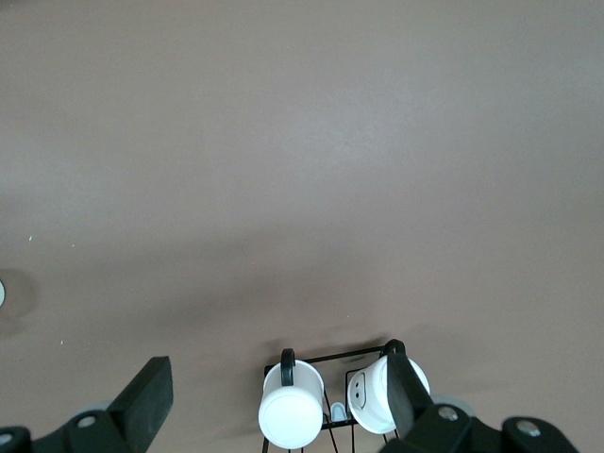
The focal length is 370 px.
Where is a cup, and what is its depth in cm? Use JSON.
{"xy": [290, 414], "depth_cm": 48.3}
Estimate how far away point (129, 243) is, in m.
0.604
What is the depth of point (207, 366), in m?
0.635
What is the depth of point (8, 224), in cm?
59.9
